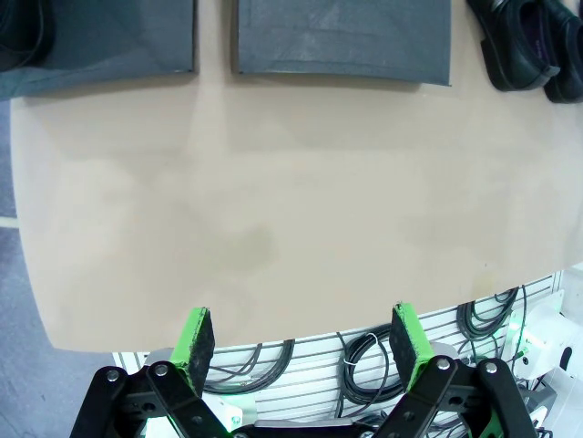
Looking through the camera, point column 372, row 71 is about 28 centimeters away.
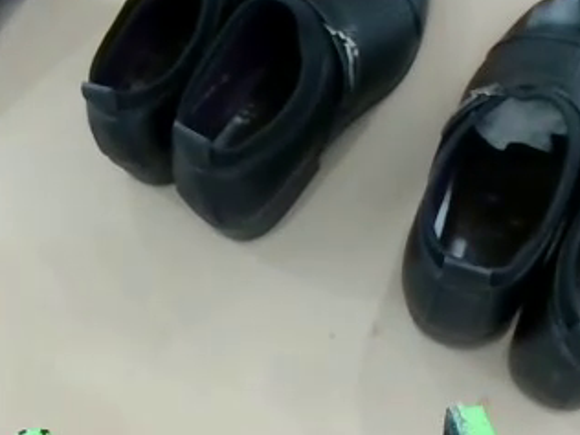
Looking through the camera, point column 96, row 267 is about 44 centimeters away.
